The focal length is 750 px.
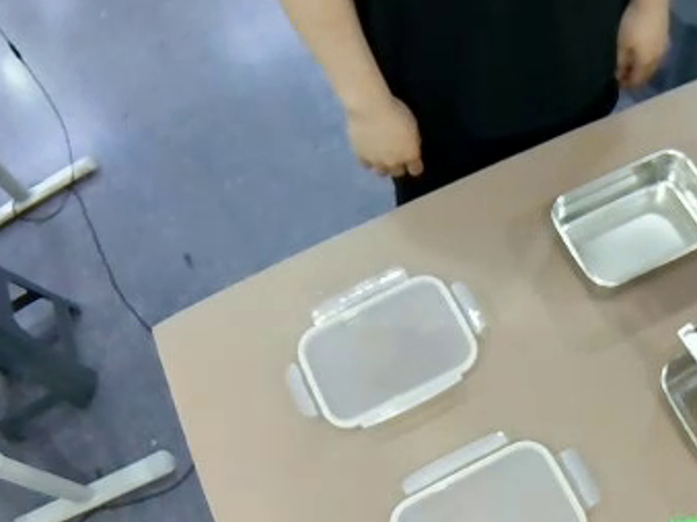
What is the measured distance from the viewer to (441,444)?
77.4cm

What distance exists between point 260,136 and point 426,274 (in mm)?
1410

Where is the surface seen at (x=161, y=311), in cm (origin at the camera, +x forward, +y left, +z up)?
(198.0, 50.9, -12.8)

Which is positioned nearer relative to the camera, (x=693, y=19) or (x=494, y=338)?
(x=494, y=338)

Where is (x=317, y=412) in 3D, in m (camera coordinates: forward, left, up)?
(0.816, 0.036, -0.166)

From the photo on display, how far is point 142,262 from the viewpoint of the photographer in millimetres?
2066

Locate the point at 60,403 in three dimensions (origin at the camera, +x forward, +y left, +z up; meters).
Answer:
(1.934, 0.803, -0.373)

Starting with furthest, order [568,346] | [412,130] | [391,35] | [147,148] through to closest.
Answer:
1. [147,148]
2. [412,130]
3. [391,35]
4. [568,346]

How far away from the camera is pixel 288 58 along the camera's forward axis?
230.5 centimetres

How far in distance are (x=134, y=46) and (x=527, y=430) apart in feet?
7.186

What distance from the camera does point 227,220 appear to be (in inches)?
81.25

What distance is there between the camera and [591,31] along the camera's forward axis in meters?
0.882

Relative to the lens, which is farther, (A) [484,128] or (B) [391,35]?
(A) [484,128]

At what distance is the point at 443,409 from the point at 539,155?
0.349m

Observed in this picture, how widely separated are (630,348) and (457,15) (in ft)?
1.388

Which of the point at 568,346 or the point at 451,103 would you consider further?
the point at 451,103

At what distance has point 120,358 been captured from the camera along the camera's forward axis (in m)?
1.947

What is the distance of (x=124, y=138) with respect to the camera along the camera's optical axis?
2.294 m

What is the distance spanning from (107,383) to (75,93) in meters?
1.093

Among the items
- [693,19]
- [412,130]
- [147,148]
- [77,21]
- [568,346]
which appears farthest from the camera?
[77,21]

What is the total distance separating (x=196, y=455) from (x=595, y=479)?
446mm

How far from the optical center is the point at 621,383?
760 millimetres

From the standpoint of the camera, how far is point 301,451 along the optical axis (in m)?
0.803
